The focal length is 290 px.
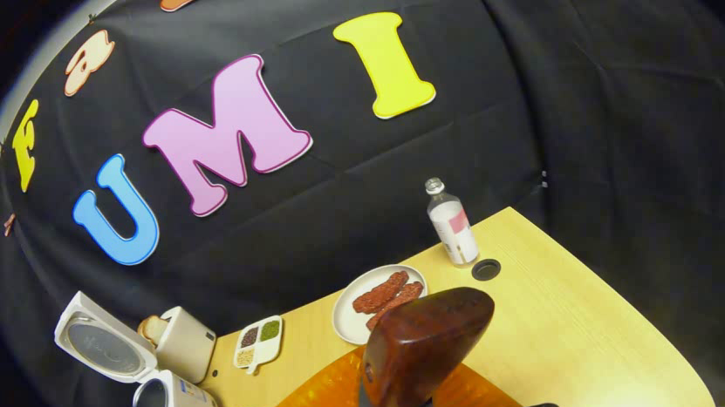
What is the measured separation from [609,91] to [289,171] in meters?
0.82

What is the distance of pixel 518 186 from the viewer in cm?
78.7

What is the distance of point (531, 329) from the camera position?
0.31 m

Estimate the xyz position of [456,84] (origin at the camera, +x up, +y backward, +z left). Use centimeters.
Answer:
(35.9, -64.7, -23.6)

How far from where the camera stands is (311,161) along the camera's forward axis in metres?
0.64

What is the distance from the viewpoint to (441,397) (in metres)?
0.08

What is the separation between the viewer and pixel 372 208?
2.323ft

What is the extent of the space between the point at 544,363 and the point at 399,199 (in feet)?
1.79

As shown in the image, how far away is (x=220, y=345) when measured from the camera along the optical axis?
63.0cm

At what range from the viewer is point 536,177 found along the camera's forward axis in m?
0.79

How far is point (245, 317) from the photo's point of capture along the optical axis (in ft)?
2.42

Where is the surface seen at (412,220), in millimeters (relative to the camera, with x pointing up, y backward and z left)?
(-53, -743, -133)

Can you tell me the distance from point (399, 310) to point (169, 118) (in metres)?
0.72

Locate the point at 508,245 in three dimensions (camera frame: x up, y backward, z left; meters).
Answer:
(-0.090, -0.490, -0.284)

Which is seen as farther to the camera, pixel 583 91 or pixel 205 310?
pixel 205 310

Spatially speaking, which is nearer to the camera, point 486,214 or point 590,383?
point 590,383

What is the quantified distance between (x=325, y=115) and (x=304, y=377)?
626 mm

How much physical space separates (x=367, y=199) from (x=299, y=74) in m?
0.38

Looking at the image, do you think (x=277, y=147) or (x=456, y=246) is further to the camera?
(x=277, y=147)

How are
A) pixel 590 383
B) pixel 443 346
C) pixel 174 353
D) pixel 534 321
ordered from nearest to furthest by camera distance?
pixel 443 346
pixel 590 383
pixel 534 321
pixel 174 353

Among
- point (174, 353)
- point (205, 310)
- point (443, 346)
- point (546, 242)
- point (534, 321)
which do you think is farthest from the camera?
point (205, 310)

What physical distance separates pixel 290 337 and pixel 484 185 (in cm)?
69.0

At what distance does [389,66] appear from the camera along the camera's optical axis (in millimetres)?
603
